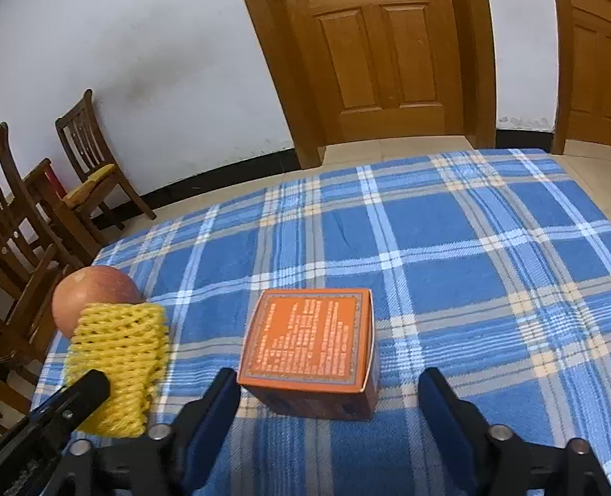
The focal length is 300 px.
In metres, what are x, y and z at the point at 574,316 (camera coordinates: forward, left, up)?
(0.112, -0.145, -0.030)

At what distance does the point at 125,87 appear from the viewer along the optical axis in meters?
1.213

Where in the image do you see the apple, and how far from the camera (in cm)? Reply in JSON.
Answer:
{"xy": [93, 289], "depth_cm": 17.8}

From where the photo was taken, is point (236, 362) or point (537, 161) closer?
point (236, 362)

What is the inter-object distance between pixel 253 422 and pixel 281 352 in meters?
0.057

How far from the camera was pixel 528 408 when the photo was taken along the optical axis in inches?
3.65

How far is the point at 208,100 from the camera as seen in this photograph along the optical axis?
4.237 feet

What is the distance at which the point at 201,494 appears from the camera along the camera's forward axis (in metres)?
0.106

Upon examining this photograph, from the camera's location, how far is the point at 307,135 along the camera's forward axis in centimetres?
143.5

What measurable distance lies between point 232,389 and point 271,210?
0.179 metres

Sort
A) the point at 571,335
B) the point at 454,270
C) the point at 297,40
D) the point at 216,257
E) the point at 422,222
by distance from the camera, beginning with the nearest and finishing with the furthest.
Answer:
the point at 571,335 → the point at 454,270 → the point at 422,222 → the point at 216,257 → the point at 297,40

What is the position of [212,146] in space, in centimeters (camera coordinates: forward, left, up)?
(147.7, 48.9, 54.2)

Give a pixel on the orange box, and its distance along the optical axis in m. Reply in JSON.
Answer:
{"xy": [312, 341], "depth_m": 0.106}

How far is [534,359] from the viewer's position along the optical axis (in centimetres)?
10.7

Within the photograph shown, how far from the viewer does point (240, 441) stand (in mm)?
124

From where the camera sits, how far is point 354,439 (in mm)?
112

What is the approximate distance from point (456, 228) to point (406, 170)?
0.084 metres

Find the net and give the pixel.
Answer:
(122, 363)

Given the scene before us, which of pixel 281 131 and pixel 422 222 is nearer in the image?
pixel 422 222

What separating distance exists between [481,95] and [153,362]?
147.8cm
